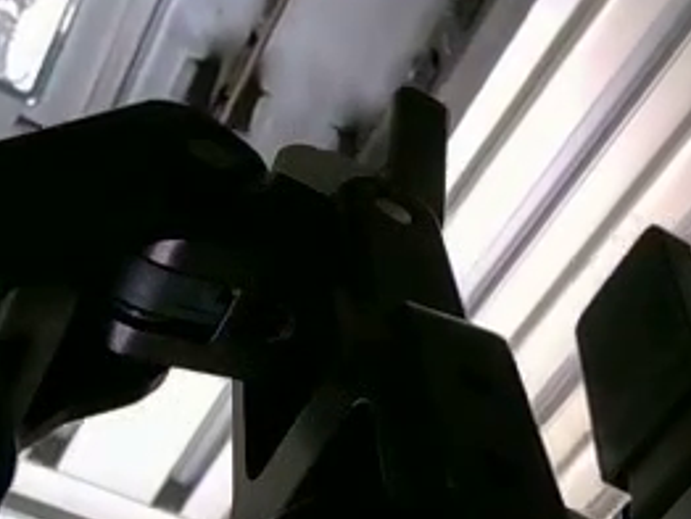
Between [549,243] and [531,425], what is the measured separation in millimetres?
191

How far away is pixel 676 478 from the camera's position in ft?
0.372

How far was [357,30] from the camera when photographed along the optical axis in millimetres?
234

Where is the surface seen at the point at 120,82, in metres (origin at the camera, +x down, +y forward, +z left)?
(-0.039, 0.238, 0.049)

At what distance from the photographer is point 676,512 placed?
11.1 cm

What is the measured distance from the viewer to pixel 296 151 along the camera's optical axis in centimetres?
13.0

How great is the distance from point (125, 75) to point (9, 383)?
6.32 inches

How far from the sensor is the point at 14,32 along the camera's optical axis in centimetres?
22.8

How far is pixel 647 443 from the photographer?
12.2 centimetres

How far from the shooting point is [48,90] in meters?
0.237

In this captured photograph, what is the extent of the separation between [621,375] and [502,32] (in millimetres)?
121

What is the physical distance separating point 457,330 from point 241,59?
0.158 m

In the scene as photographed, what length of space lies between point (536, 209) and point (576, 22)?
5.1 centimetres

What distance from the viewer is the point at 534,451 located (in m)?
0.083

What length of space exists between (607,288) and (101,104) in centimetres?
13.4

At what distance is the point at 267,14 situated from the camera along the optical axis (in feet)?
0.765

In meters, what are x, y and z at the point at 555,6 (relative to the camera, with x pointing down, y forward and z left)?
(-0.059, 0.237, -0.049)

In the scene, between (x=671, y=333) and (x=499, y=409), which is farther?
(x=671, y=333)

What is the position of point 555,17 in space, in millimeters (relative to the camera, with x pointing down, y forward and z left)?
(-56, 238, -49)
